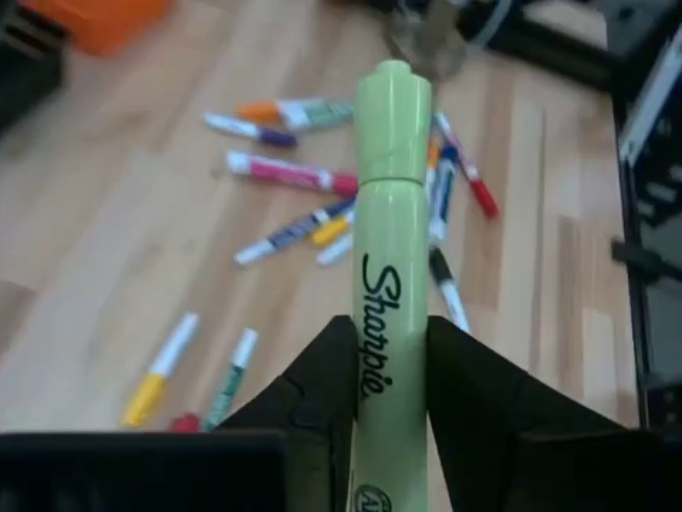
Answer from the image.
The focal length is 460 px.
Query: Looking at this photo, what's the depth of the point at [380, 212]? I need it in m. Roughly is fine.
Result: Its depth is about 0.09 m.
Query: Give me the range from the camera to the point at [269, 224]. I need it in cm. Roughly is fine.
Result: Maybe 40 cm.
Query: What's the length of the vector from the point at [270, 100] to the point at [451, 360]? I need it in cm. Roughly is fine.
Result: Close to 43 cm.
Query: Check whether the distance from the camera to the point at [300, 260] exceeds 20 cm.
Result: yes
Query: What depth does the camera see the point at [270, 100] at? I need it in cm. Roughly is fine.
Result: The point at [270, 100] sits about 47 cm away.
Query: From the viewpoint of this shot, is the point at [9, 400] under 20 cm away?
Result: no
